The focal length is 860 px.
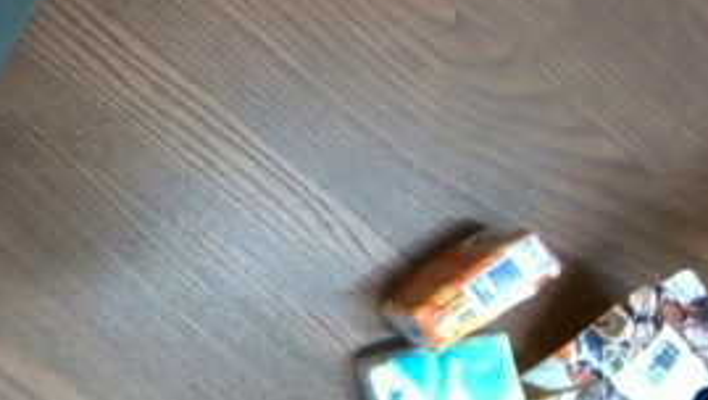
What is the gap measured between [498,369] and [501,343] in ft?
0.043

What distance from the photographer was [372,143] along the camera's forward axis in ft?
1.540

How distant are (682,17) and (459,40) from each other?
5.22 inches

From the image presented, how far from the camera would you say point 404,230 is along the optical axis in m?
0.476

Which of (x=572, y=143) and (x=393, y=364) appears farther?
(x=572, y=143)

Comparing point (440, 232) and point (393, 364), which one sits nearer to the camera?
point (393, 364)

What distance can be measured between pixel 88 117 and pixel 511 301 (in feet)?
0.744

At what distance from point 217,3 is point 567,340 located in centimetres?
26.3

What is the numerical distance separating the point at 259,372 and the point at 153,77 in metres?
0.163

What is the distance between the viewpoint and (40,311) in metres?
0.419

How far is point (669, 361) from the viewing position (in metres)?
0.464

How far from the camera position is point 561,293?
0.504m

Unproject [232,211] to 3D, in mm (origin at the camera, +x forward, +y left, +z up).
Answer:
(447, 64, -6)

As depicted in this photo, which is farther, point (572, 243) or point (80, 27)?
point (572, 243)

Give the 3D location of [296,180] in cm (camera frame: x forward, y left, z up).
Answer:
(45.7, 3.2, 1.1)

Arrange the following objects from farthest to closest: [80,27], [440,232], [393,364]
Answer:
[440,232], [393,364], [80,27]

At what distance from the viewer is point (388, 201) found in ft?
1.551

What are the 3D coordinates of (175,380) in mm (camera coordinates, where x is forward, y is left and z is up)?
(441, 93, -93)

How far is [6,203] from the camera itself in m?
0.412

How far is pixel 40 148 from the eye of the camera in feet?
1.365

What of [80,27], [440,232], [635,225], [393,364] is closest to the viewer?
[80,27]

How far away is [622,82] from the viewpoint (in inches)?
20.18

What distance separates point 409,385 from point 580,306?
116mm
